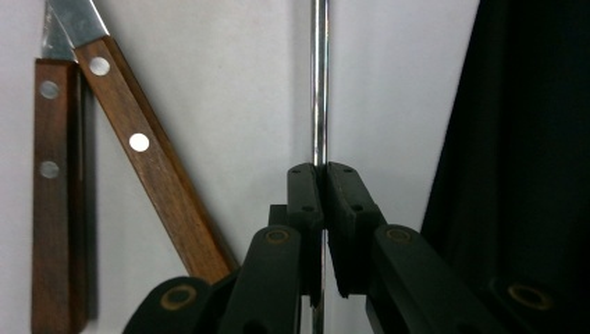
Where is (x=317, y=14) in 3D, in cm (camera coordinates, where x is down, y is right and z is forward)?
(-5.5, 0.8, 10.9)

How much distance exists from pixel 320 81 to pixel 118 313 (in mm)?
119

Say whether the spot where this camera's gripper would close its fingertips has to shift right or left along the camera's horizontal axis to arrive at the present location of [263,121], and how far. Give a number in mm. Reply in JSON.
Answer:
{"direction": "left", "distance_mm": 21}

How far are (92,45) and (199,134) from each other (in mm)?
45

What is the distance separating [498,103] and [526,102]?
0.040ft

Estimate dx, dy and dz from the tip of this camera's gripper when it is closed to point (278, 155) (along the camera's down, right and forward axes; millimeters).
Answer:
(-12, -16, 2)

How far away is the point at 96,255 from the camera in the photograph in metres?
0.114

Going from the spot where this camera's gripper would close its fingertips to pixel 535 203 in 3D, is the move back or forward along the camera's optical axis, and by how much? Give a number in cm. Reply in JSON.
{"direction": "forward", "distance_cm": 5.0}

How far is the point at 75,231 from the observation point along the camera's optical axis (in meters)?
0.108

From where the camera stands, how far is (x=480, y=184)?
0.166 meters

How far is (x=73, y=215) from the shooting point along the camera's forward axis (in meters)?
0.107

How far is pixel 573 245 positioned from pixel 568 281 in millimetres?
21

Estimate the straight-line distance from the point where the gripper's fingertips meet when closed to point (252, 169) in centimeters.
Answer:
2.7

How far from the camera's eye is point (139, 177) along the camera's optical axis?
0.105 meters

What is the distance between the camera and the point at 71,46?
10.3cm

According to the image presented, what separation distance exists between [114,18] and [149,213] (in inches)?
2.84

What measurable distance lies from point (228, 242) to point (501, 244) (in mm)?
153

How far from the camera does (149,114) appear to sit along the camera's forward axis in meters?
0.105

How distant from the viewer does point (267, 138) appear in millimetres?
114

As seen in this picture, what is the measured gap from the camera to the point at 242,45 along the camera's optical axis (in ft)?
0.364

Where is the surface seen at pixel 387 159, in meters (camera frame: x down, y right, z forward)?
(-0.003, 0.036, 0.117)

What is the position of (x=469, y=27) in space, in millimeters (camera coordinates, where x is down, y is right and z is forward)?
(-54, 67, 114)
